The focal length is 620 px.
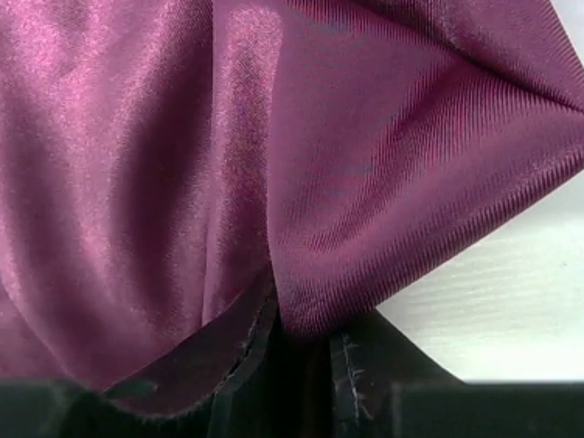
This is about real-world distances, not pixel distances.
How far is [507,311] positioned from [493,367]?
0.074 ft

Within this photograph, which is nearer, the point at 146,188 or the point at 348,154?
the point at 348,154

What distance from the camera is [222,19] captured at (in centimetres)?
13.5

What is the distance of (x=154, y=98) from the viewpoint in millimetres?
154

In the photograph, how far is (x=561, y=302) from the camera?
157 mm

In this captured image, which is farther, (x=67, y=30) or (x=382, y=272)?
(x=67, y=30)

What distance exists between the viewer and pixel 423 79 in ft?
0.411

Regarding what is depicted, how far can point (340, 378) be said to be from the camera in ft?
0.262

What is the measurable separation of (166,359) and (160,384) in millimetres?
12

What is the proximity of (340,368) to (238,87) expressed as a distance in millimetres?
79

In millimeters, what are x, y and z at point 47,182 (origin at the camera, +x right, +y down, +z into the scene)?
(-72, -11, 184)

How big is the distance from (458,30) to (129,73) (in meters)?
0.080

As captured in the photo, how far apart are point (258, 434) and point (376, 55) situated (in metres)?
0.077

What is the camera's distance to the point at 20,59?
0.531 ft

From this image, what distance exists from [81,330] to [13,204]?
0.173 feet

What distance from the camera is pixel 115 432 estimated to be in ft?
0.141

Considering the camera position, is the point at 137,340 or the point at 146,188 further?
the point at 137,340

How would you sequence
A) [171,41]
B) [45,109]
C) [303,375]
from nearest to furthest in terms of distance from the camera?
1. [303,375]
2. [171,41]
3. [45,109]

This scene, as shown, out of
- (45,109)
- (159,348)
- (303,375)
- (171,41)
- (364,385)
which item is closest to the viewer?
(364,385)

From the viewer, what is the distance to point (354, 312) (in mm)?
107

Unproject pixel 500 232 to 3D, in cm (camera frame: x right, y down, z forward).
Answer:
(5.2, 0.3, 15.0)

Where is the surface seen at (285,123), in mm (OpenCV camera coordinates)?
(-1, -20, 130)

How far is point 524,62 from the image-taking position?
119 millimetres
